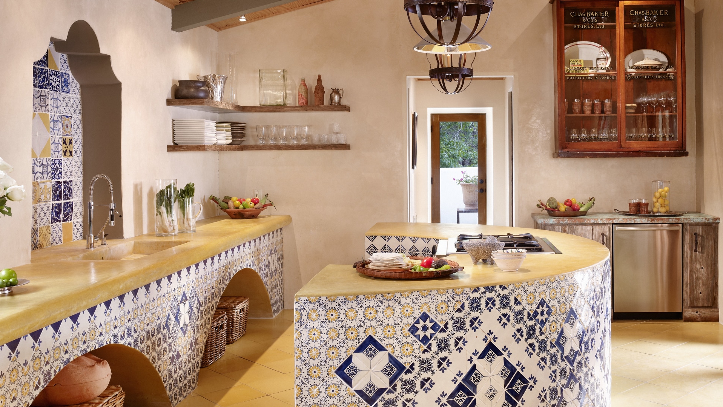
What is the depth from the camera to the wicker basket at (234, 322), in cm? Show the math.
Opposite edges: (232, 296), (232, 343)
Actual size across the view ~ 37.6 cm
Apparent size = 343 - 296 = 47 px
Focal length ~ 680 px
Depth = focal length * actual size / apparent size = 680 * 37.6 / 47 = 544.0 cm
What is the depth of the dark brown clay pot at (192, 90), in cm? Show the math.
Opposite edges: (174, 91), (210, 91)
Actual size across the view ~ 28.3 cm
Apparent size = 210 - 174 = 36 px
Depth = focal length * actual size / apparent size = 680 * 28.3 / 36 = 534.6 cm
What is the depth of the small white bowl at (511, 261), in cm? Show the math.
Opposite edges: (491, 255), (526, 254)
Actual size across the view ~ 15.6 cm
Apparent size = sqrt((526 - 491)**2 + (255 - 254)**2) = 35 px
Depth = focal length * actual size / apparent size = 680 * 15.6 / 35 = 303.1 cm
